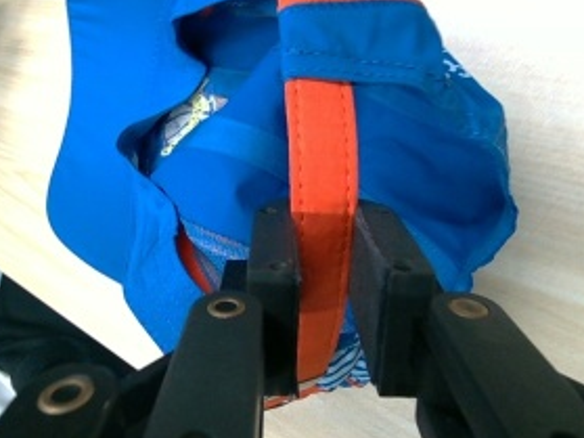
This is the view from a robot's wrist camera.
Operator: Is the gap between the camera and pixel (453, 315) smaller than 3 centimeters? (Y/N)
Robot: N
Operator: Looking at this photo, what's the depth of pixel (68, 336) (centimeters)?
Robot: It's 33.1 centimeters away.
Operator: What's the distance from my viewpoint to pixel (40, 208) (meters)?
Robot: I'd say 0.285 meters.
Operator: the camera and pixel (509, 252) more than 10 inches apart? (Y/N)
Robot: N
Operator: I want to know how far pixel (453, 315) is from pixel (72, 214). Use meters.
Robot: It's about 0.246 meters.
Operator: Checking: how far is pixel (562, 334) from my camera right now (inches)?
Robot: Its depth is about 5.8 inches.
